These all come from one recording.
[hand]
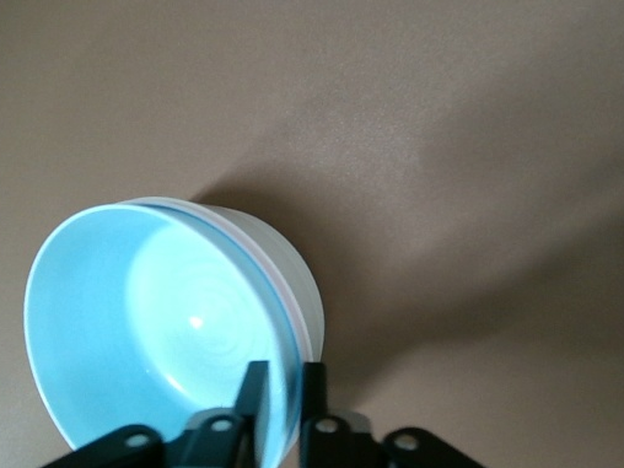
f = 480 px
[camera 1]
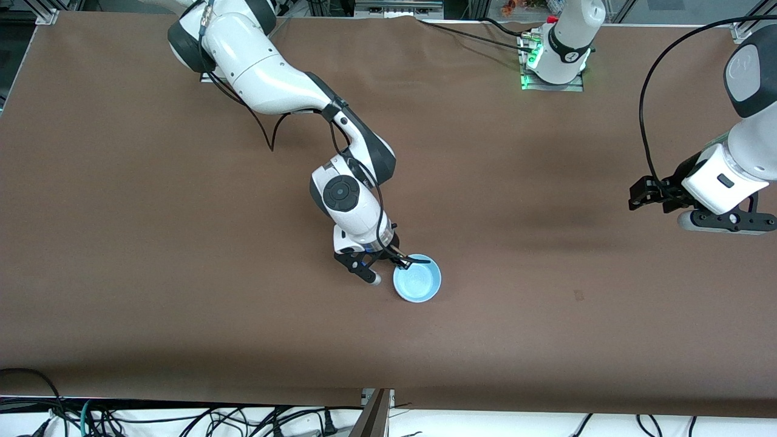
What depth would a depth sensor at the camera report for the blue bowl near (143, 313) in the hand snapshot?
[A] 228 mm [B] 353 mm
A
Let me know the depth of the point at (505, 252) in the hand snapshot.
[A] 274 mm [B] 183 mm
B
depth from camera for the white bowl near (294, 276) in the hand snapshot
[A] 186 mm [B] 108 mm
A
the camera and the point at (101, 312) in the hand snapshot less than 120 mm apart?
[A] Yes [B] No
B
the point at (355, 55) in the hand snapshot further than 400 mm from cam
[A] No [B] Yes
A
